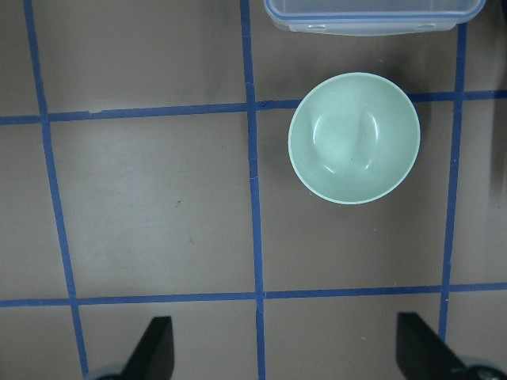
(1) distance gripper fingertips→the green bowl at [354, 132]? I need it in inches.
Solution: The green bowl at [354, 132] is 12.3in away.
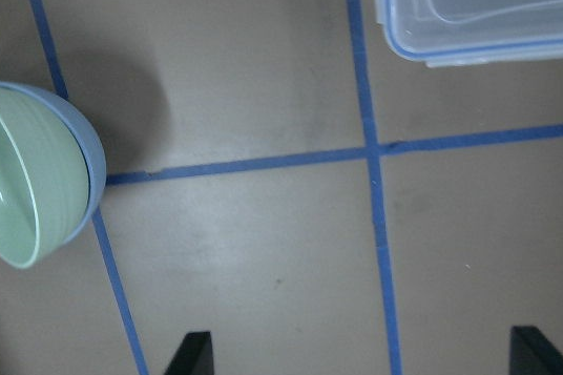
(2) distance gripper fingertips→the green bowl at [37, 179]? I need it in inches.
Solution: The green bowl at [37, 179] is 9.7in away.
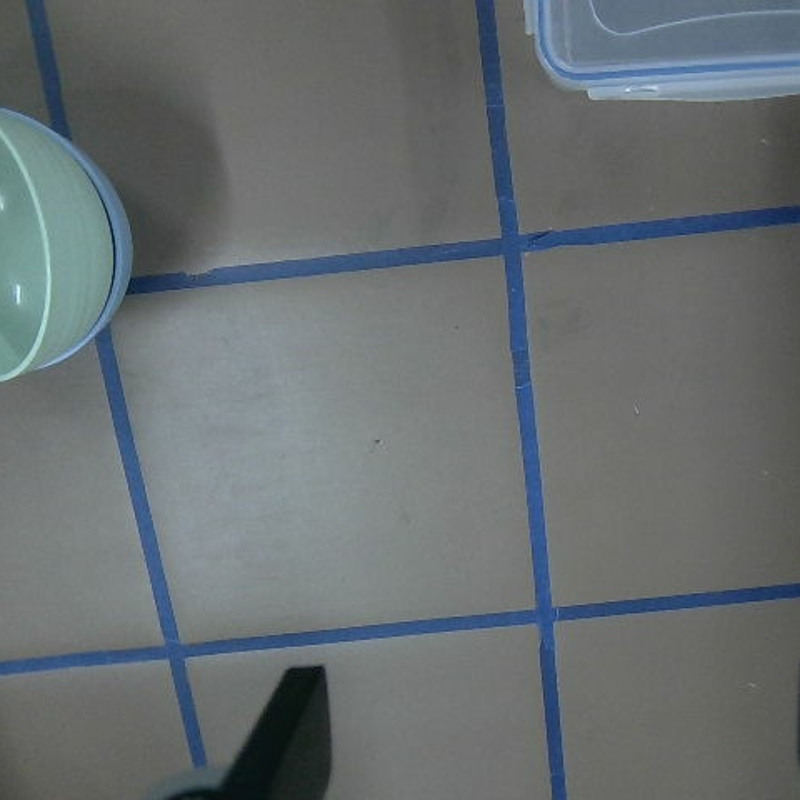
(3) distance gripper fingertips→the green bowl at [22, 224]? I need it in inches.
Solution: The green bowl at [22, 224] is 16.4in away.
